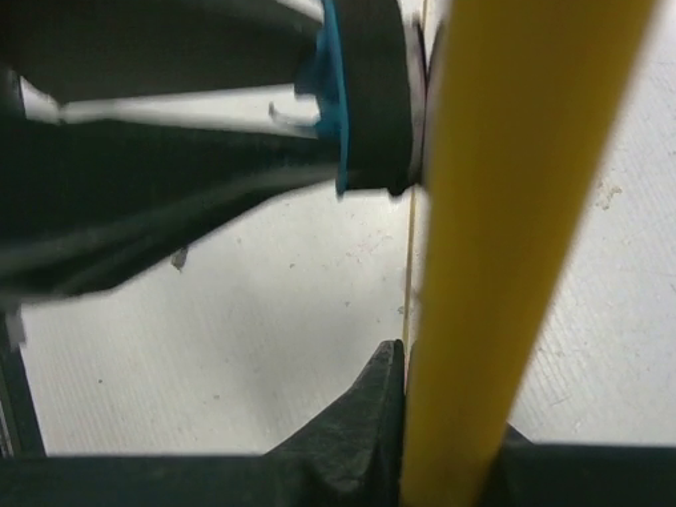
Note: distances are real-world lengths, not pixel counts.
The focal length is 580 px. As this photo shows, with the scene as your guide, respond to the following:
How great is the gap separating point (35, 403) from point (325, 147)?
31.3cm

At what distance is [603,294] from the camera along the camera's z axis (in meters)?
0.286

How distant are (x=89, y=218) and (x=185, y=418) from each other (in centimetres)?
27.1

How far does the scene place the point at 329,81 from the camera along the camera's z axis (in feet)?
0.400

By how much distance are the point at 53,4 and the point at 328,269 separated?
24.2 centimetres

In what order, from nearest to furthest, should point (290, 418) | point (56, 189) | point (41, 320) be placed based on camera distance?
point (56, 189) → point (290, 418) → point (41, 320)

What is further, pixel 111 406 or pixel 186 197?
pixel 111 406

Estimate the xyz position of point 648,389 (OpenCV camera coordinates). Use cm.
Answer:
(15.7, 6.8, 26.9)

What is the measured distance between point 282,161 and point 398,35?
32 mm

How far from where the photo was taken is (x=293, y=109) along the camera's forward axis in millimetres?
358

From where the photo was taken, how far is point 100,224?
0.086 meters

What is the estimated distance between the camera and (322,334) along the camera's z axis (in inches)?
12.69

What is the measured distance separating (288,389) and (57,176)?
9.96 inches

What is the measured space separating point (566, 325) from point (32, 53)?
0.257m

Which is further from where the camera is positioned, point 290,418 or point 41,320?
point 41,320

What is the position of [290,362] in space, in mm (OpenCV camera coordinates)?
(-25, 60, 324)

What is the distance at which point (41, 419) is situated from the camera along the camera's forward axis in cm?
35.6

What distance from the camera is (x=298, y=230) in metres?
0.340

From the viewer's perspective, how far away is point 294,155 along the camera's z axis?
0.118 meters

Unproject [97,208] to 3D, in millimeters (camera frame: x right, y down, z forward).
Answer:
(-33, -6, 86)

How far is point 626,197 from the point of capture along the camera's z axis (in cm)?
29.3

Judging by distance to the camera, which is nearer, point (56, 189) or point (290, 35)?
point (56, 189)

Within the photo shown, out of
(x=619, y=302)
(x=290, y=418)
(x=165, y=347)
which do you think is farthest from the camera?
(x=165, y=347)
